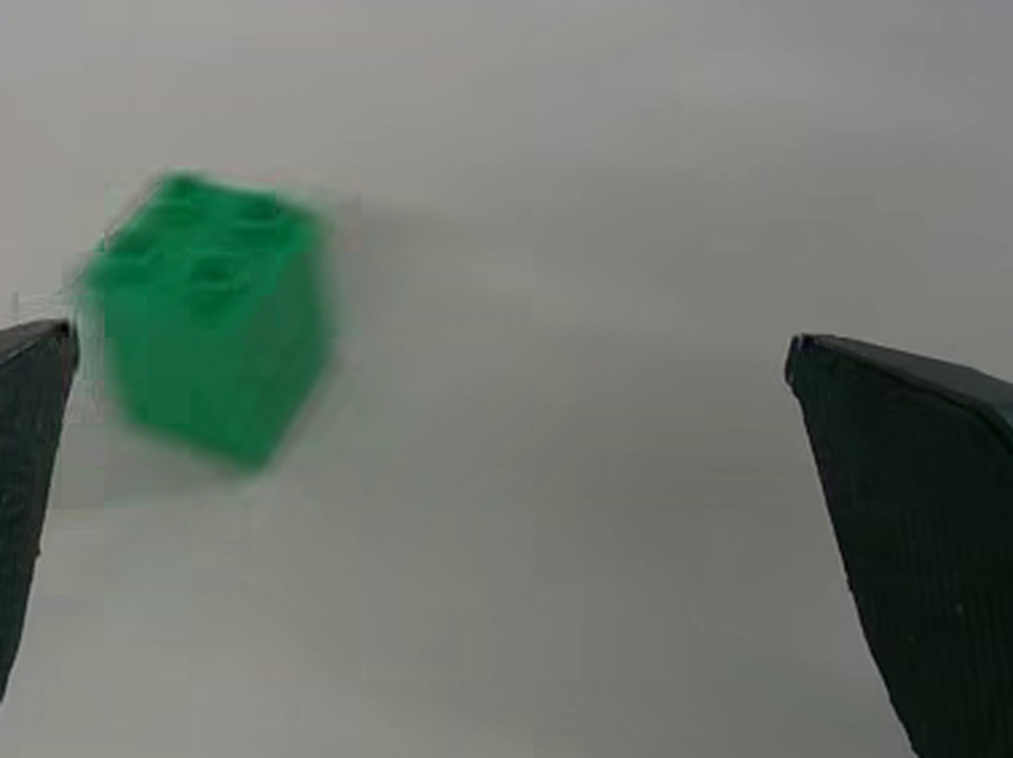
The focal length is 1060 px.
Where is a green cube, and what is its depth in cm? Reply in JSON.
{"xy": [205, 287], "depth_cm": 17.3}
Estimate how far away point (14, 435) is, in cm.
8.4
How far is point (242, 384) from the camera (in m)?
0.176
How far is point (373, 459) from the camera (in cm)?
18.5
